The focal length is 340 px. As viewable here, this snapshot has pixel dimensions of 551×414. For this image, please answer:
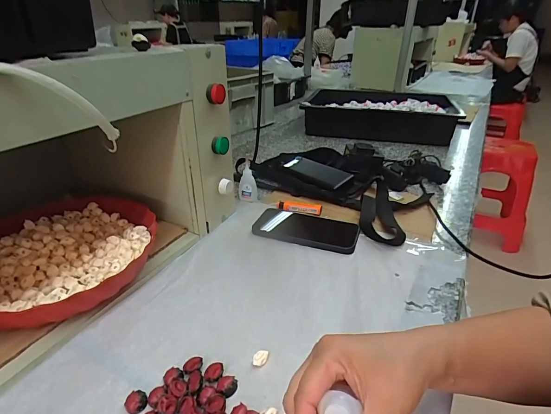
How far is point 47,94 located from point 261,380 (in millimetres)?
320

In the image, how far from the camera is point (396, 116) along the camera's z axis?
940mm

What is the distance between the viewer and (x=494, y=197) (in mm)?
2006

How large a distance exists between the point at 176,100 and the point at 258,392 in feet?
1.176

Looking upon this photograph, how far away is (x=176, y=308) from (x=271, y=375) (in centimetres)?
14.8

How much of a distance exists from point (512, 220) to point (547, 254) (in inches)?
9.41

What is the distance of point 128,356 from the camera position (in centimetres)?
35.2

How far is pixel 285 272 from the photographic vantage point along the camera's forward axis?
0.466 m

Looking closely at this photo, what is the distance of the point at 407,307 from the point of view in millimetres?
410

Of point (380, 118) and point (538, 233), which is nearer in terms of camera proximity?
point (380, 118)

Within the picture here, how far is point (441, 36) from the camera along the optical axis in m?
2.385

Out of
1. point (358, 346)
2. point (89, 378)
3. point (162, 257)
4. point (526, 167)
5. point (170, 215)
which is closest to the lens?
point (358, 346)

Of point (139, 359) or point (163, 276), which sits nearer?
point (139, 359)

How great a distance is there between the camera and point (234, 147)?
0.983 meters

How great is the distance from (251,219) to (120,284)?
0.253 metres

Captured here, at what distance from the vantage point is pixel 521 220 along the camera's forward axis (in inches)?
67.49

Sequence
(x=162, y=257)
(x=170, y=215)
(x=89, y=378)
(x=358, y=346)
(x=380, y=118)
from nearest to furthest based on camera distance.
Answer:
1. (x=358, y=346)
2. (x=89, y=378)
3. (x=162, y=257)
4. (x=170, y=215)
5. (x=380, y=118)

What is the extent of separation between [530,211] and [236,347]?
1.918 metres

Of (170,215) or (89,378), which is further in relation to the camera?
(170,215)

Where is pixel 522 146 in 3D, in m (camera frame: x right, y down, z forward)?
(1.214, -0.296, 1.658)

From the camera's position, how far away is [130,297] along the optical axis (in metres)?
0.426

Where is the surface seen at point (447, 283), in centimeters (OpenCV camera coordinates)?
(23.0, 10.2, 45.0)

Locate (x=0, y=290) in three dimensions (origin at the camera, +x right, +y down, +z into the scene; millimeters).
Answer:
(-320, 97, 392)
